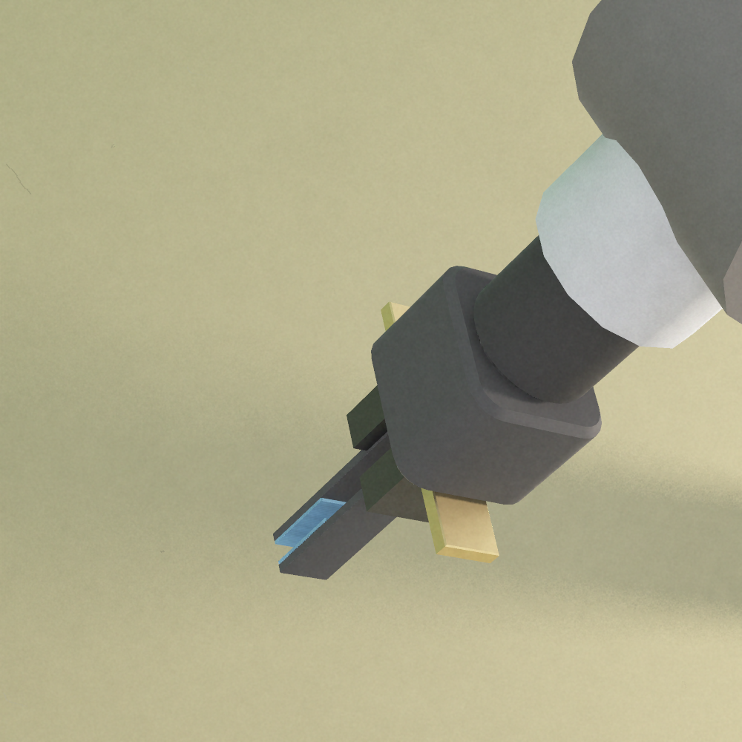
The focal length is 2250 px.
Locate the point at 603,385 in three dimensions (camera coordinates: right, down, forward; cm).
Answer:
(12.6, 0.8, 121.8)

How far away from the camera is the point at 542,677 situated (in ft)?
3.654

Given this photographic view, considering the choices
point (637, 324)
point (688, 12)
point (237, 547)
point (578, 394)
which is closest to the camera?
point (688, 12)

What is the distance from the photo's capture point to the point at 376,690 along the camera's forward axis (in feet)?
3.639

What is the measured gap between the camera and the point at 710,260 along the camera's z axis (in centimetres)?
61.1

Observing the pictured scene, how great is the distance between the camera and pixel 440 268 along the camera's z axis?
1.264 metres

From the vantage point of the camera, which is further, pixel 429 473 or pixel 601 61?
pixel 429 473

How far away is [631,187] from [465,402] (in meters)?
0.093

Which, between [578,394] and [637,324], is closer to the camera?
[637,324]

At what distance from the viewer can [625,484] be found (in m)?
1.180

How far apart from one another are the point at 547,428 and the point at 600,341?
0.038 meters

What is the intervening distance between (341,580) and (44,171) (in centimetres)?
32.4

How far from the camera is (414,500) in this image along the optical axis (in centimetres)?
74.5

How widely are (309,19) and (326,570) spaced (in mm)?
646

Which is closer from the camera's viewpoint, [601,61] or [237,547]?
[601,61]

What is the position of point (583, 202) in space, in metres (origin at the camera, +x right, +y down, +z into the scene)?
(0.062, -0.049, 0.655)

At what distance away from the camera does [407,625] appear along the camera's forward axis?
1131 millimetres

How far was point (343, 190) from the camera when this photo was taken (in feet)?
4.257

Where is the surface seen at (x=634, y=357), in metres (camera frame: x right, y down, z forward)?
(0.144, -0.007, 1.229)

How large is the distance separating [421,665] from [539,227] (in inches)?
19.11

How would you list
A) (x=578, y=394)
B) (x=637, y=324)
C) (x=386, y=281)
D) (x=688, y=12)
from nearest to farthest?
(x=688, y=12) < (x=637, y=324) < (x=578, y=394) < (x=386, y=281)

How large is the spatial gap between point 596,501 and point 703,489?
0.057 m

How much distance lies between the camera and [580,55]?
0.649 meters
